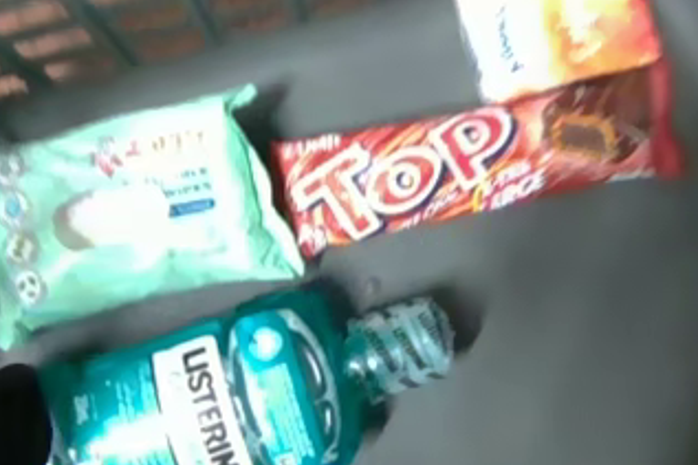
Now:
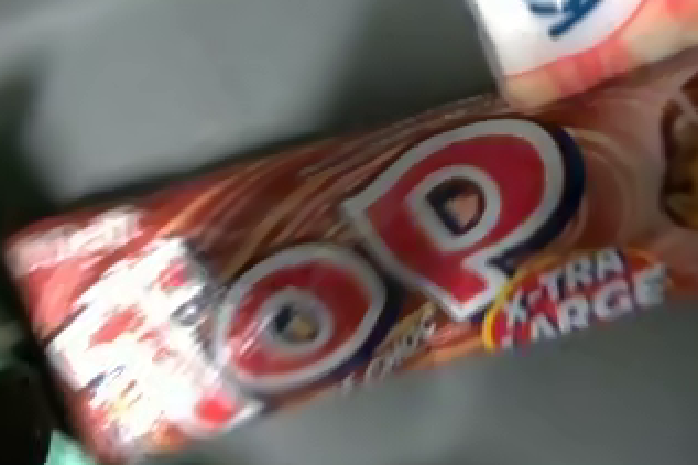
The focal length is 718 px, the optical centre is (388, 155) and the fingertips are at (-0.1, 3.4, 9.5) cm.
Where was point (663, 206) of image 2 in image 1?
[543, 141]
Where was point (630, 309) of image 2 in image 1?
[531, 192]
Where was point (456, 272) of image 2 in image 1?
[468, 165]
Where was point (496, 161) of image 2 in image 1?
[487, 119]
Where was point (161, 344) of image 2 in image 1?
[343, 190]
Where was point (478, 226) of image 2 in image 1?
[479, 142]
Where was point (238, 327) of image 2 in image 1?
[380, 180]
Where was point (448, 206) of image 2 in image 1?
[469, 134]
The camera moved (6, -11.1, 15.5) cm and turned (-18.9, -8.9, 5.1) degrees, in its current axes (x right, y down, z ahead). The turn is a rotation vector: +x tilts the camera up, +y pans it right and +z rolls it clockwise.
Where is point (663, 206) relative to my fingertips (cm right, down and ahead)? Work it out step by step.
Same point in image 1: (543, 141)
Lens distortion: small
With the camera's turn undone = (543, 141) rotated by (18.9, 8.9, -5.1) degrees = (668, -135)
Shift in y = -135 - 206 = -341 px
Pixels from centre = -135 - 155 = -290 px
Depth = (focal length · move down - pixels from centre · move ahead) / shift = (718 · (-11.1) - (-290) · 15.5) / (-341) = (-7969.8 - (-4495)) / (-341) = -3474.8 / (-341) = 10.2 cm
Right of the camera = (x - centre x) · depth / focal length = (663 - 388) · 10.2 / 718 = 3.9 cm
Down from the camera = (y - centre y) · depth / focal length = (206 - 155) · 10.2 / 718 = 0.7 cm
Offset = (right, down, depth) - fingertips = (3.9, 0.7, 10.2) - (-0.1, 3.4, 9.5) = (4.0, -2.7, 0.7) cm
Between the fingers? no
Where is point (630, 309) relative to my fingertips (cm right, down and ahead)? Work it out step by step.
Same point in image 1: (531, 192)
Lens distortion: small
With the camera's turn undone = (531, 192) rotated by (18.9, 8.9, -5.1) degrees = (653, -74)
Shift in y = -74 - 309 = -383 px
Pixels from centre = -74 - 155 = -229 px
Depth = (focal length · move down - pixels from centre · move ahead) / shift = (718 · (-11.1) - (-229) · 15.5) / (-383) = (-7969.8 - (-3549.5)) / (-383) = -4420.3 / (-383) = 11.5 cm
Right of the camera = (x - centre x) · depth / focal length = (630 - 388) · 11.5 / 718 = 3.9 cm
Down from the camera = (y - centre y) · depth / focal length = (309 - 155) · 11.5 / 718 = 2.5 cm
Offset = (right, down, depth) - fingertips = (3.9, 2.5, 11.5) - (-0.1, 3.4, 9.5) = (4.0, -0.9, 2.0) cm
Between the fingers? no
